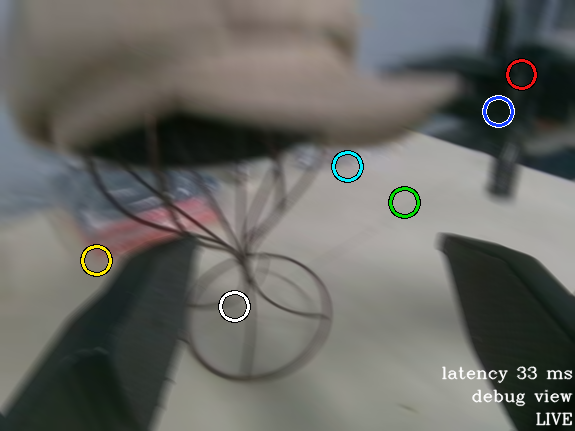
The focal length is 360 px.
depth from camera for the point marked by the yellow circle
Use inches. 18.6 inches
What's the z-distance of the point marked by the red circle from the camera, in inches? 7.4 inches
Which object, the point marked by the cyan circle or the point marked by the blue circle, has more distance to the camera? the point marked by the cyan circle
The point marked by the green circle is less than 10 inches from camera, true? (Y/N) N
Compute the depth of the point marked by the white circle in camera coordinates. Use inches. 15.7 inches
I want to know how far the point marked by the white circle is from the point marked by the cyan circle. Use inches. 15.0 inches
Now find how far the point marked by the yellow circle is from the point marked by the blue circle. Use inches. 18.9 inches
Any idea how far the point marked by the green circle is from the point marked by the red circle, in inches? 15.6 inches
